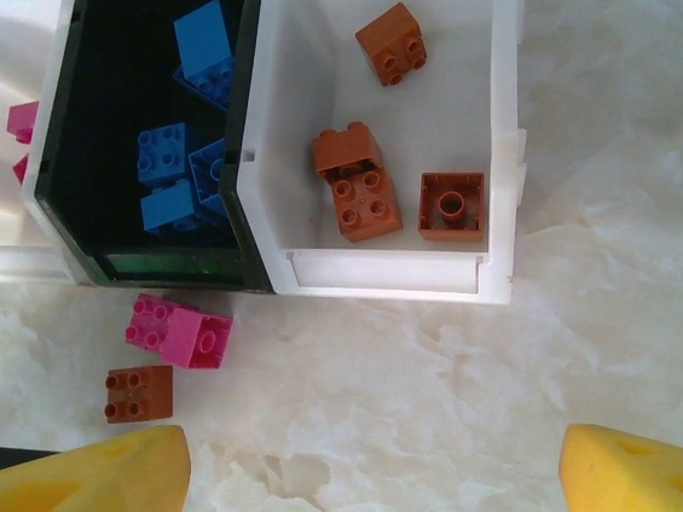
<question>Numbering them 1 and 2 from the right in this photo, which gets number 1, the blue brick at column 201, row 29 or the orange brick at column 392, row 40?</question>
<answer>The orange brick</answer>
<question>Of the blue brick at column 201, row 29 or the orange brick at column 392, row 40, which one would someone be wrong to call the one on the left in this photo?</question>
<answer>The orange brick</answer>
